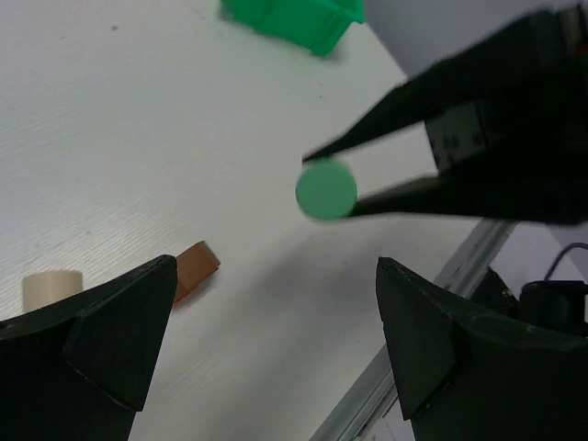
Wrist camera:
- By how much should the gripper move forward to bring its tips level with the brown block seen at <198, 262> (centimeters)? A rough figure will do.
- 9 centimeters
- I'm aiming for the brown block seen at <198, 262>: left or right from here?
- left
